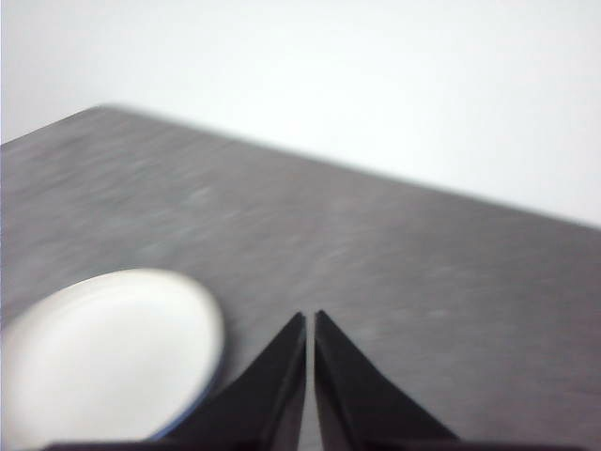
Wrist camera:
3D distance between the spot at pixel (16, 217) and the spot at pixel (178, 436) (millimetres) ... 700
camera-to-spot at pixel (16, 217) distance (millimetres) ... 631
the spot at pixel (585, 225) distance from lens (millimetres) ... 652
